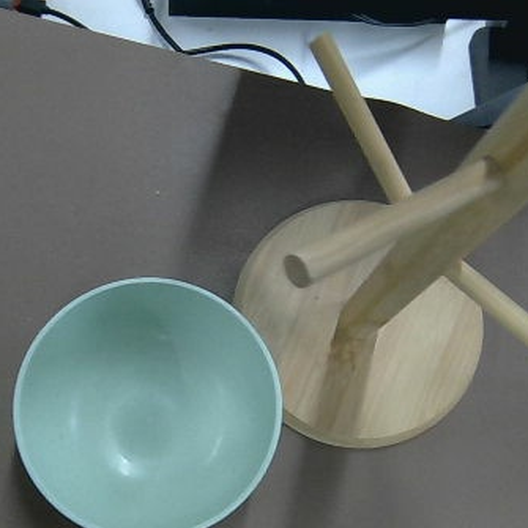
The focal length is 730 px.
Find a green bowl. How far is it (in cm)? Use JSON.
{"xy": [147, 404], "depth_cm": 41.3}
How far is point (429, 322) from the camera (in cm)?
43.2
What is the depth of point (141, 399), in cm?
41.3
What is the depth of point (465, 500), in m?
0.42
